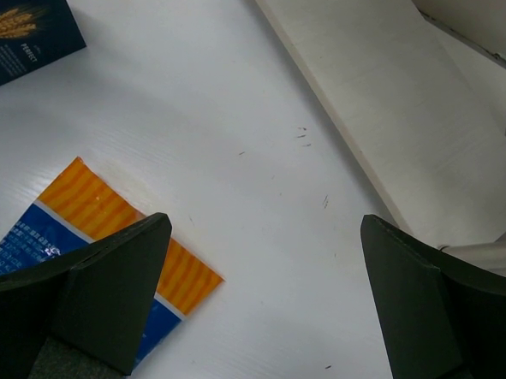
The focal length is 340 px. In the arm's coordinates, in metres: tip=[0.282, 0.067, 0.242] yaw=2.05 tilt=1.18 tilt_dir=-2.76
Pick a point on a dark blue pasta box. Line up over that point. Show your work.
Dark blue pasta box: pixel (38, 32)
Spot straight below the gripper: (221, 256)
Gap right in the picture ≈ -0.196 m
Gap up in the picture ≈ 0.207 m
Picture right, in the arm's axes = (cos(yaw), sin(yaw)) = (cos(2.05), sin(2.05)) = (-0.461, 0.887)
Picture up, in the arm's axes = (-sin(yaw), cos(yaw)) = (-0.887, -0.461)
Move = gap right × picture right + gap up × picture up = -0.196 × (-0.461, 0.887) + 0.207 × (-0.887, -0.461) = (-0.093, -0.269) m
New position = tip + move = (0.282, 0.067) + (-0.093, -0.269) = (0.189, -0.202) m
Distance to move = √((-0.093)² + (-0.269)²) = 0.285 m
Already lined up (within 0.02 m)? 0.285 ≥ 0.02, so no
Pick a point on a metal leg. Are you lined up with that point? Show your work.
Metal leg: pixel (501, 255)
Spot straight below the gripper: (221, 256)
Gap right in the picture ≈ 0.226 m
Gap up in the picture ≈ -0.004 m
Picture right, in the arm's axes = (cos(yaw), sin(yaw)) = (cos(2.05), sin(2.05)) = (-0.461, 0.887)
Picture up, in the arm's axes = (-sin(yaw), cos(yaw)) = (-0.887, -0.461)
Move = gap right × picture right + gap up × picture up = 0.226 × (-0.461, 0.887) + (-0.004) × (-0.887, -0.461) = (-0.101, 0.202) m
New position = tip + move = (0.282, 0.067) + (-0.101, 0.202) = (0.181, 0.269) m
Distance to move = √((-0.101)² + 0.202²) = 0.226 m
Lined up (within 0.02 m)? 0.226 ≥ 0.02, so no
